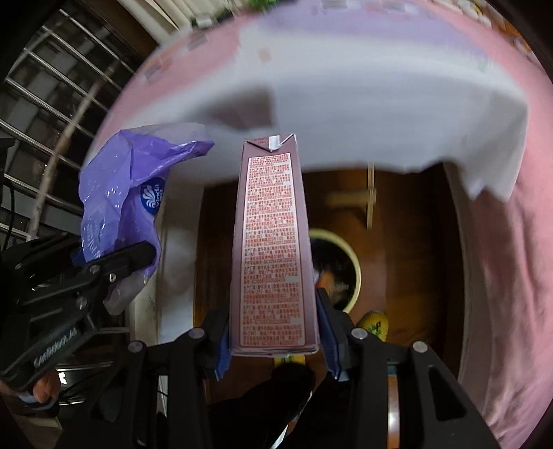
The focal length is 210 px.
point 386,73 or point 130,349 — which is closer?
point 130,349

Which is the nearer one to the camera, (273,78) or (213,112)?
(273,78)

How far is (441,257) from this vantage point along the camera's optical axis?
59.4 cm

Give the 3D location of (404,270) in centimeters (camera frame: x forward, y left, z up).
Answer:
(63.3, -44.2, -11.6)

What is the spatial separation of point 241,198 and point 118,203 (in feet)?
0.284

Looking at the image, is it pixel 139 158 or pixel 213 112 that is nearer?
pixel 139 158

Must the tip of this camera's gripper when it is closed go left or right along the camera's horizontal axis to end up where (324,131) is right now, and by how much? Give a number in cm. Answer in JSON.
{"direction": "right", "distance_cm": 4.2}

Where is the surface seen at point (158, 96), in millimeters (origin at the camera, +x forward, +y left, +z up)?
(193, 151, 179)

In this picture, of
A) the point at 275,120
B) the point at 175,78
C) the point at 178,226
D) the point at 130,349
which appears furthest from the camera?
the point at 178,226

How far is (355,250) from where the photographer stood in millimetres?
705

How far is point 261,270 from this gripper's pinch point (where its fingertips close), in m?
0.043

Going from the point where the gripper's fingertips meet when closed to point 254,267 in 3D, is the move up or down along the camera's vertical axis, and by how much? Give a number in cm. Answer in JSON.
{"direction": "up", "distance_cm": 2.3}

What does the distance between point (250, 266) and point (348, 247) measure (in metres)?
0.427

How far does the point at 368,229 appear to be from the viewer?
0.706 metres

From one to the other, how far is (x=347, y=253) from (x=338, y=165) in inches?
11.58

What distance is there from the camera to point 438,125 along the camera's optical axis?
135 millimetres

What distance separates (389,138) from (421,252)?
62.8 cm

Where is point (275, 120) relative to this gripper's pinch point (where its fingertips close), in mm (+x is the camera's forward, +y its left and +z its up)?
(35, 3, 138)

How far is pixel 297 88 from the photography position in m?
0.131

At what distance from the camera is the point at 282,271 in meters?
0.091

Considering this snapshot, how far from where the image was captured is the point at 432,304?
571 millimetres

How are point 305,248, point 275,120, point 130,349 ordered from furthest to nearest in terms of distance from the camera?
1. point 275,120
2. point 305,248
3. point 130,349

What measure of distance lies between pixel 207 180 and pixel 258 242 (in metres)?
0.208

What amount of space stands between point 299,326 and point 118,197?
0.135 meters

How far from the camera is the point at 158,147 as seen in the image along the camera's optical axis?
121mm

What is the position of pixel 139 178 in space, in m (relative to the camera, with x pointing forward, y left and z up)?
(0.117, 0.093, 0.040)

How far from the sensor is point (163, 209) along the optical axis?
2.095ft
